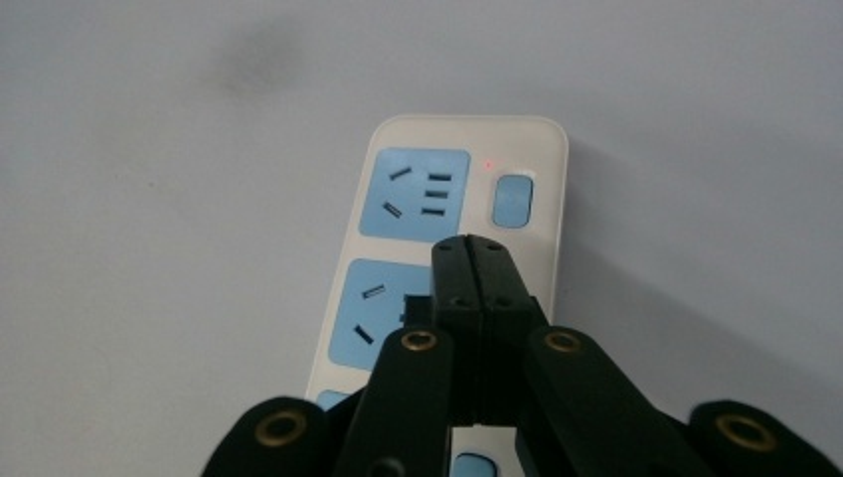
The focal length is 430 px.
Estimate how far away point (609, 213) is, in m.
0.16
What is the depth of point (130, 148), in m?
0.23
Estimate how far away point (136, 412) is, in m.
0.18
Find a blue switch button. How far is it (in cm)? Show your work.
Pixel: (513, 193)
Opposite edges: (512, 175), (512, 227)
Apparent size = 227 - 175 = 52 px
True size ≈ 1.7 cm
Distance from the camera = focal length × true size / apparent size = 430 × 1.7 / 52 = 14.1 cm
